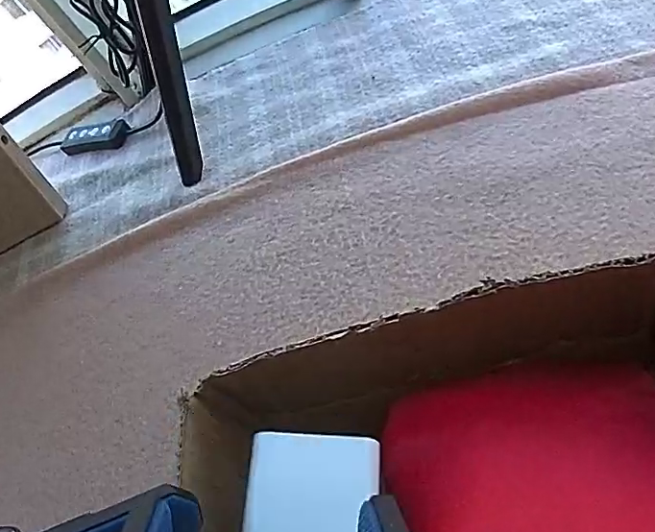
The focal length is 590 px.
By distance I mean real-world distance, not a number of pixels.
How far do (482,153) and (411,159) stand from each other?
0.119 feet

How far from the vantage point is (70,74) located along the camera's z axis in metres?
0.475

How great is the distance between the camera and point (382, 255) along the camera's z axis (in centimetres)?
26.9

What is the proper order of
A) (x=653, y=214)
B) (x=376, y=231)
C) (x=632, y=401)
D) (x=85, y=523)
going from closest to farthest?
(x=85, y=523)
(x=632, y=401)
(x=653, y=214)
(x=376, y=231)

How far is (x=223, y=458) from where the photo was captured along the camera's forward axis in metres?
0.186

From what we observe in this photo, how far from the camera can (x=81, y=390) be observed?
29.2 cm

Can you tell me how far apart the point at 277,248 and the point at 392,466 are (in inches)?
5.94

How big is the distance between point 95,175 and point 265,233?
17.5cm

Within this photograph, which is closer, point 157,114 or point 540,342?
point 540,342

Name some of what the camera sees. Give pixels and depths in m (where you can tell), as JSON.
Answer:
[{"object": "red cushion", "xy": [566, 511], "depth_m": 0.129}, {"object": "white charger", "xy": [308, 519]}]

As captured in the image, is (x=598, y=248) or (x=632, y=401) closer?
(x=632, y=401)

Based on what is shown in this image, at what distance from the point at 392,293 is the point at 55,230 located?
262 mm

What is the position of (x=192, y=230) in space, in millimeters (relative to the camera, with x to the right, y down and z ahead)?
(-75, -21, 328)

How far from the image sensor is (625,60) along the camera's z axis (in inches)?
11.18

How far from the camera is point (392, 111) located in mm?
323

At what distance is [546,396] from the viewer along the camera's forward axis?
0.543 ft

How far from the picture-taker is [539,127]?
0.278m

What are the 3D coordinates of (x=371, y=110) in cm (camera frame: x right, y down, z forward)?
(2.6, -8.9, 33.1)
